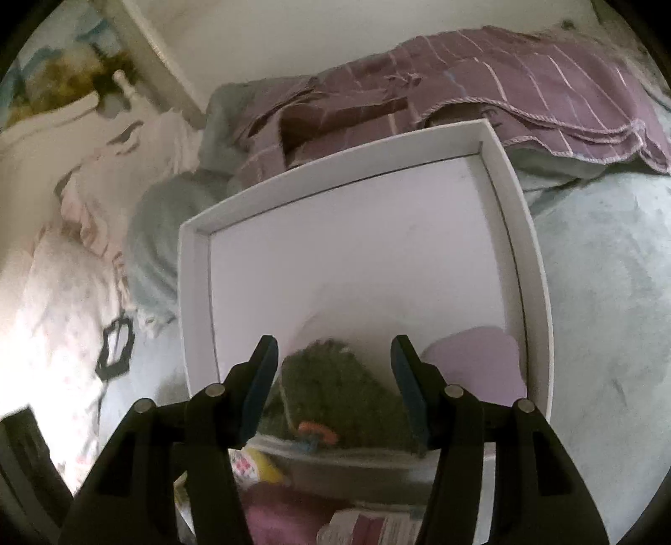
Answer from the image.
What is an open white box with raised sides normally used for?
Holding or storing items
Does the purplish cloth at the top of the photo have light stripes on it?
Yes, it does
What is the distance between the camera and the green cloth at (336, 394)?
approximately 13 cm
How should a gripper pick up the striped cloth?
Pinch a fold and lift gently
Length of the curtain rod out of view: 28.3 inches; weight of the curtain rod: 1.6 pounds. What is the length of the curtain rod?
The curtain rod is 28.3 inches long.
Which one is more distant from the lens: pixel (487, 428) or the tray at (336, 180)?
the tray at (336, 180)
